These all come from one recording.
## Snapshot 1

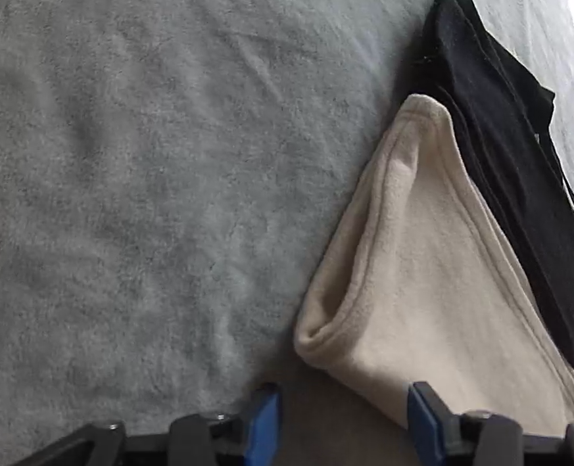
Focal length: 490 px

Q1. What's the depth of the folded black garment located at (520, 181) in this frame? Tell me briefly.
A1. I'd say 30.6 cm.

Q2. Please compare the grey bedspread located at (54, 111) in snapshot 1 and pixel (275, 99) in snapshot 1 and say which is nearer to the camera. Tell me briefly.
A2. The grey bedspread located at (54, 111) in snapshot 1 is nearer.

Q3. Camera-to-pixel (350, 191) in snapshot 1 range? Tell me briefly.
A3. Roughly 19.8 cm.

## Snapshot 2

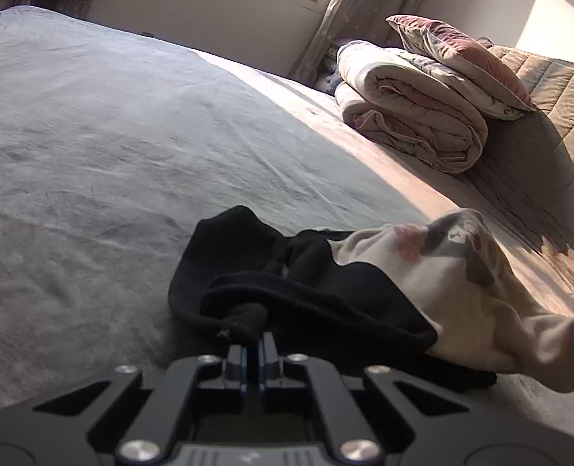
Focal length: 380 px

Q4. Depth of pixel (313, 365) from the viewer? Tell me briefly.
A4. That's 10.0 cm.

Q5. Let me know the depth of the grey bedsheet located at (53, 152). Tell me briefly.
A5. 36.7 cm, roughly.

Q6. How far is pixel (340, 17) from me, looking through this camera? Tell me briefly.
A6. Around 214.8 cm.

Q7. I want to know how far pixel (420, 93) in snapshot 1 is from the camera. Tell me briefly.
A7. Roughly 23.6 cm from the viewpoint.

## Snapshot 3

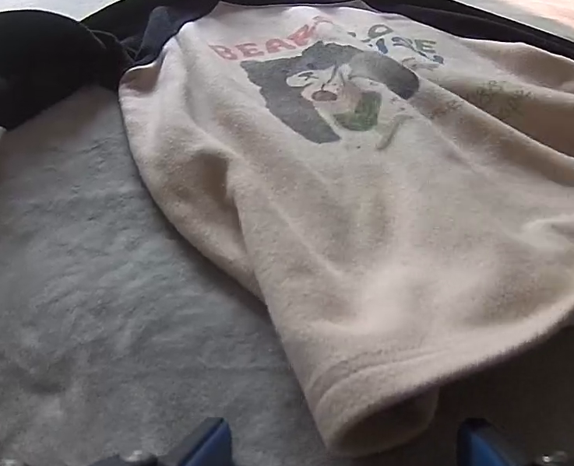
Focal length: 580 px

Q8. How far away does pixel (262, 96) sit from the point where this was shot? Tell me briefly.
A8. Somewhere near 32.5 cm.

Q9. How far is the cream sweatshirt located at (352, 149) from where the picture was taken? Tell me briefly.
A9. About 27.7 cm from the camera.

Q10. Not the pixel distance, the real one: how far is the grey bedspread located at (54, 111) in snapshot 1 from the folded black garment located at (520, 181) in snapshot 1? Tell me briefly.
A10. 28.8 cm or so.

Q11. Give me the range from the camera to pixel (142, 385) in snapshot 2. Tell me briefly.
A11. 8.3 cm.

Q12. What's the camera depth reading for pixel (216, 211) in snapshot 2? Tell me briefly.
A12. That's 40.3 cm.

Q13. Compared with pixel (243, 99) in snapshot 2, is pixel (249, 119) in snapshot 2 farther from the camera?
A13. no

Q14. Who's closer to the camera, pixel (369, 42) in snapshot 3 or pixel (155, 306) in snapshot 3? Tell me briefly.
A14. Pixel (155, 306) in snapshot 3.

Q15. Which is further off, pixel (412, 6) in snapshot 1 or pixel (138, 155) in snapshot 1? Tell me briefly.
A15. Pixel (412, 6) in snapshot 1.

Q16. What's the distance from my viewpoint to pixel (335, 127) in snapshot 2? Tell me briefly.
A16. Pixel (335, 127) in snapshot 2 sits about 104.5 cm away.

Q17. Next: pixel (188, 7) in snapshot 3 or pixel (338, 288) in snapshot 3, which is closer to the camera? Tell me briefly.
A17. I'd say pixel (338, 288) in snapshot 3.

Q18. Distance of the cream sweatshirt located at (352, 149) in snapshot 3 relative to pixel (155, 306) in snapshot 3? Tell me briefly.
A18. Around 12.4 cm, point to point.

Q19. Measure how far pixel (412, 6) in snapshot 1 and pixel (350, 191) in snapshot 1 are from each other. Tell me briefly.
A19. ~15.0 cm

